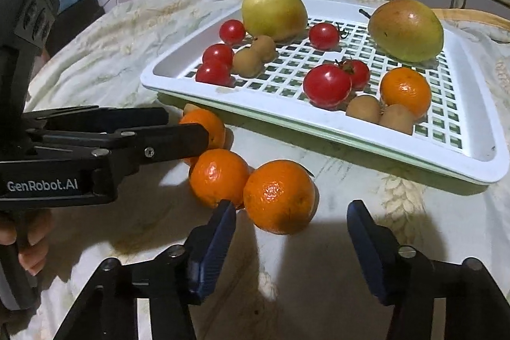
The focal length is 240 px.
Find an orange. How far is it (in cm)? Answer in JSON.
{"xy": [278, 194], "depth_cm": 11.3}
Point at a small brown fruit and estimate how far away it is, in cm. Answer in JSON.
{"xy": [398, 118], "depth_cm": 14.0}
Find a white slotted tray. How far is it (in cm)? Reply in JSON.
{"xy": [459, 141], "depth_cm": 15.5}
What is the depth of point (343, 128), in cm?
13.0
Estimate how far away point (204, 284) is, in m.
0.064
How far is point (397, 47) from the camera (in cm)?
20.9
